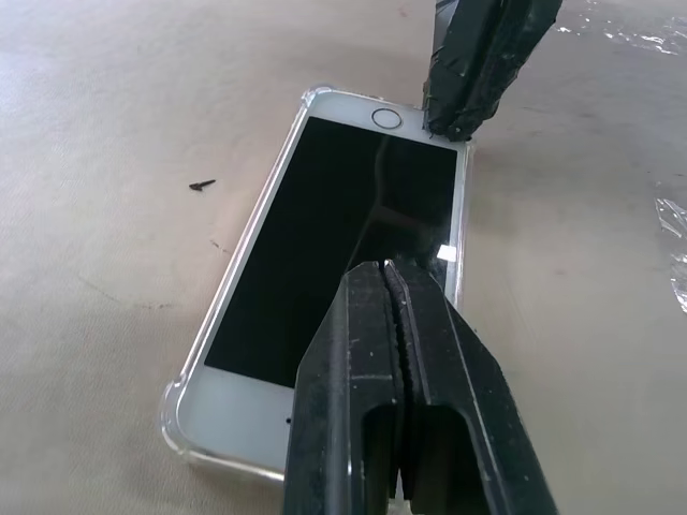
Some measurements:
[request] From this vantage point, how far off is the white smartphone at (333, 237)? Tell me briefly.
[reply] Approximately 0.122 m.
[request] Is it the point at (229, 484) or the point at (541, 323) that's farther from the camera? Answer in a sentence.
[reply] The point at (541, 323), it's more distant.
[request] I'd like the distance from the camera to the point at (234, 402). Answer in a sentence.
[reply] I'd estimate 0.090 m.
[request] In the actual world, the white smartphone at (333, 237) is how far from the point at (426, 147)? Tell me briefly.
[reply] 0.044 m
